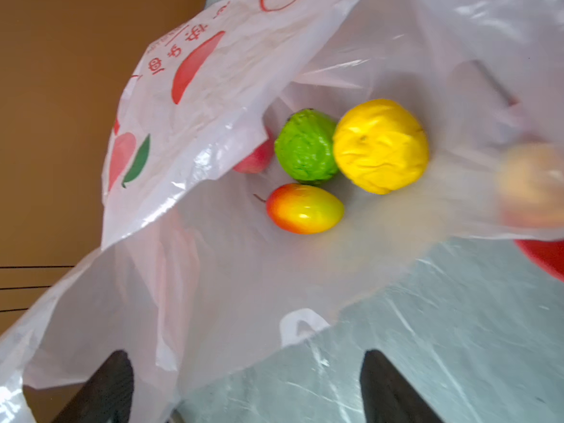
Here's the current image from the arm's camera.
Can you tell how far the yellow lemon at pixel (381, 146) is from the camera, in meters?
Roughly 0.255 metres from the viewpoint.

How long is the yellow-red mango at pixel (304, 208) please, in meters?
0.076 metres or so.

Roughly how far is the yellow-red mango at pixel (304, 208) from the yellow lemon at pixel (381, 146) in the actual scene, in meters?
I'd say 0.088 metres.

